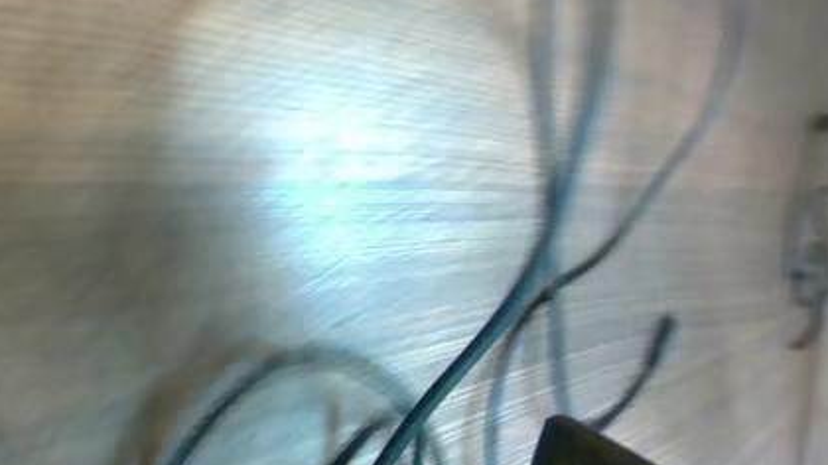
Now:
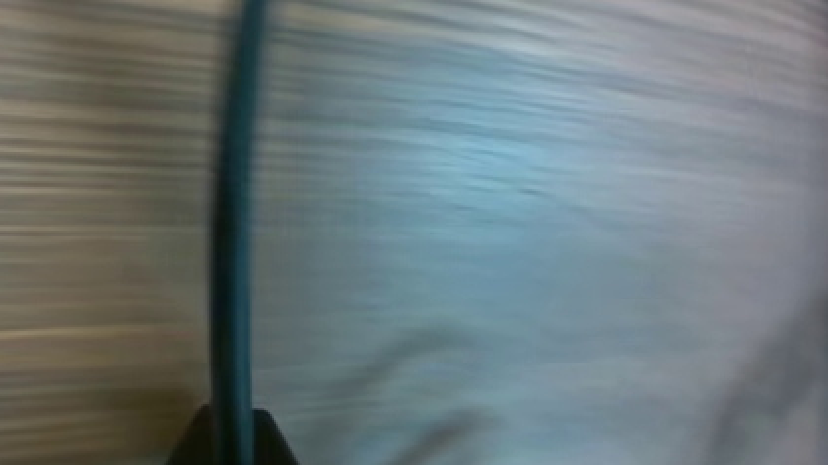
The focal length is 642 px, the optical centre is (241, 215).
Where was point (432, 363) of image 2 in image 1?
[345, 351]
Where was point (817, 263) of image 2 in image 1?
[532, 261]
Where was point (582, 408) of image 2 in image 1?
[424, 367]
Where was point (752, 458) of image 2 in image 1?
[514, 384]
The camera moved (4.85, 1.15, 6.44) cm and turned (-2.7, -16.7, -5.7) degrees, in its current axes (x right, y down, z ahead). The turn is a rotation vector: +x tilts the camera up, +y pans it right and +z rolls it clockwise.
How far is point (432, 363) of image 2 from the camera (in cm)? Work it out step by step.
In image 1: (345, 351)
Lens distortion: small
Corrected for the turn = (345, 351) rotated by (2.7, 16.7, 5.7) degrees = (536, 351)
Shift in x = 536 - 432 = 104 px
Pixels from centre = 536 - 241 = 295 px
Depth = (focal length * move right - pixels from centre * move ahead) / shift = (642 * 4.85 - 295 * 6.44) / 104 = (3113.7 - 1899.8) / 104 = 1213.9 / 104 = 11.7 cm
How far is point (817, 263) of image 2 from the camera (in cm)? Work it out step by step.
In image 1: (532, 261)
Lens distortion: too large to triangulate
Depth: about 15.6 cm
